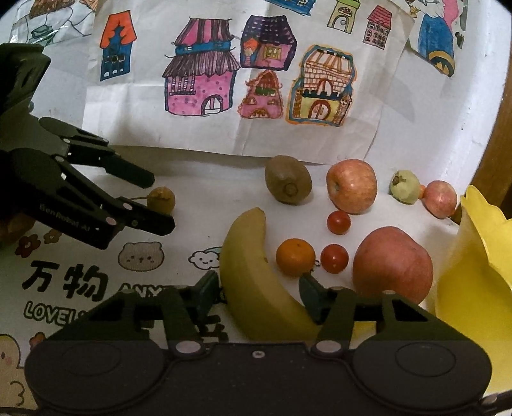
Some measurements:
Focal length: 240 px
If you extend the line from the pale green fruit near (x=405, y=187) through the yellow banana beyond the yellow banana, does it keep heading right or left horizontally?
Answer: left
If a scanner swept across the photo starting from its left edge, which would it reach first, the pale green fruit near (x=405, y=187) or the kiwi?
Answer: the kiwi
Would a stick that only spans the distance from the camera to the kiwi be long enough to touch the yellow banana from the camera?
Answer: yes
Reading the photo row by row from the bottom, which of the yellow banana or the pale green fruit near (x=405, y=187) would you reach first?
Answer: the yellow banana
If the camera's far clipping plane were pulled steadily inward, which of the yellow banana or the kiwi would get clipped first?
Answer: the kiwi
